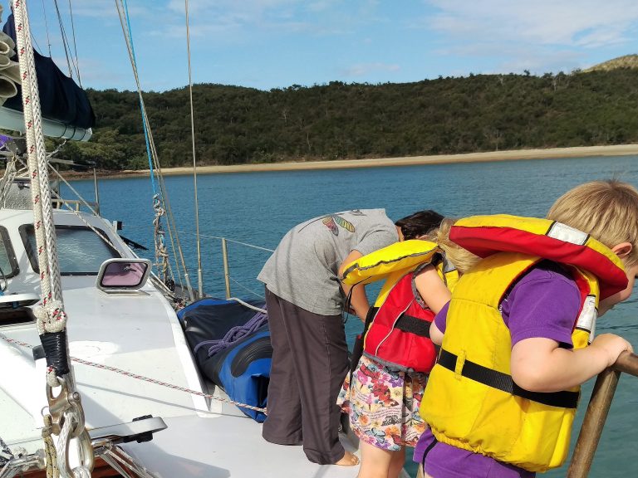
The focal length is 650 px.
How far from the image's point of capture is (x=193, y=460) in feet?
9.57

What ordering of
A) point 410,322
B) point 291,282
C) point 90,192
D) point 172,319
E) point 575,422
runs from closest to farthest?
point 410,322 < point 291,282 < point 172,319 < point 575,422 < point 90,192

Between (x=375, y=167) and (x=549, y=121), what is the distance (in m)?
23.6

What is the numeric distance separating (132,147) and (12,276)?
55076 millimetres

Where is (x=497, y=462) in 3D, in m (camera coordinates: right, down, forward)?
(0.42, 0.53, 1.52)

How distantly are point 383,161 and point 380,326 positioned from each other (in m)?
73.4

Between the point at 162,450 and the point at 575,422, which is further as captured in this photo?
the point at 575,422

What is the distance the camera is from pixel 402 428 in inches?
92.4

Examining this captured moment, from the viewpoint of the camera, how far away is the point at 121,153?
55.5 metres

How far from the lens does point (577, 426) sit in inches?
223

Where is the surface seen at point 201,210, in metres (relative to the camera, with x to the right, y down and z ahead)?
(-5.50, -1.34, 30.81)

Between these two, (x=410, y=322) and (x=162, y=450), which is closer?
(x=410, y=322)

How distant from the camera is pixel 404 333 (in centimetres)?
225

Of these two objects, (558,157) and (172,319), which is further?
(558,157)

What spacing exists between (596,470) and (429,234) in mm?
3578

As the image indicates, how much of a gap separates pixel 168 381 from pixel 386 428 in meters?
1.66

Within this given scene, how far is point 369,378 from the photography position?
7.74ft

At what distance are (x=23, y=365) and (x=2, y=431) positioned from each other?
1.45m

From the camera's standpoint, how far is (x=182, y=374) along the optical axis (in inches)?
145

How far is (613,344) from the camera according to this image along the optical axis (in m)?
1.42

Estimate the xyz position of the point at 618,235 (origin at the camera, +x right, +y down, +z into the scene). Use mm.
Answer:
(674, -8, 1441)

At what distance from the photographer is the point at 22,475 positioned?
2.42 meters

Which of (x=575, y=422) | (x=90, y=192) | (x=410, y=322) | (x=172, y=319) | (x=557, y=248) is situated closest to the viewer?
(x=557, y=248)
